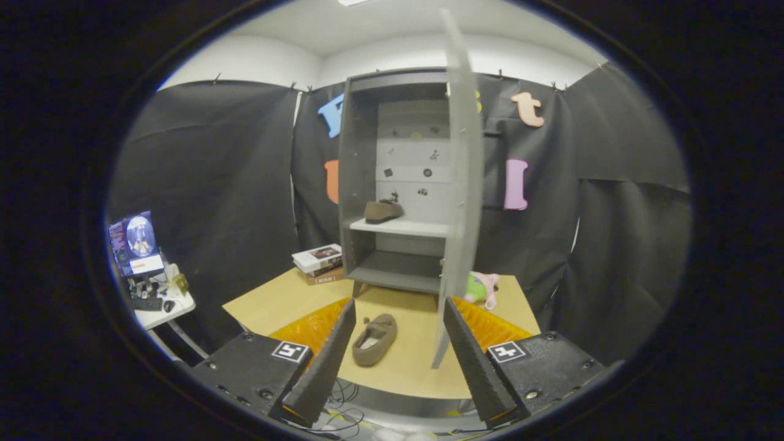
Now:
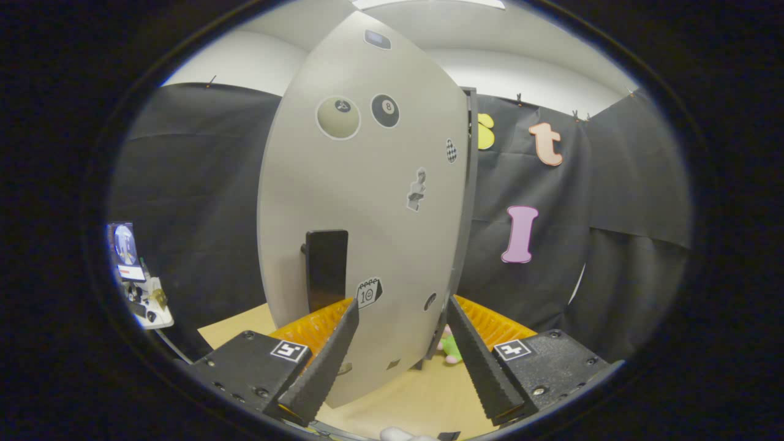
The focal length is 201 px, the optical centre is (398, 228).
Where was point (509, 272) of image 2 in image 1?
[510, 220]
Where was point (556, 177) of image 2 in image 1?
[540, 136]
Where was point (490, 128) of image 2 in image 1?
[477, 99]
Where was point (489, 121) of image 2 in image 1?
[475, 93]
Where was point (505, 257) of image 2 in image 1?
[503, 204]
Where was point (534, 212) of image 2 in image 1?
[524, 164]
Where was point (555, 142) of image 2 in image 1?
[536, 107]
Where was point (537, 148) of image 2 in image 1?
[520, 113]
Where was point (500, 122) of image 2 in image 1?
[485, 93]
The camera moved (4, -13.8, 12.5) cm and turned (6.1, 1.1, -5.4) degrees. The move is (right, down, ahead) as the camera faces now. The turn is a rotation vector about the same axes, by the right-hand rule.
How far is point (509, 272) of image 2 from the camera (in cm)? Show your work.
In image 1: (510, 220)
Lens distortion: too large to triangulate
Depth: about 88.2 cm
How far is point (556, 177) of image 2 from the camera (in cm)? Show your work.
In image 1: (540, 136)
Lens distortion: too large to triangulate
Depth: about 75.9 cm
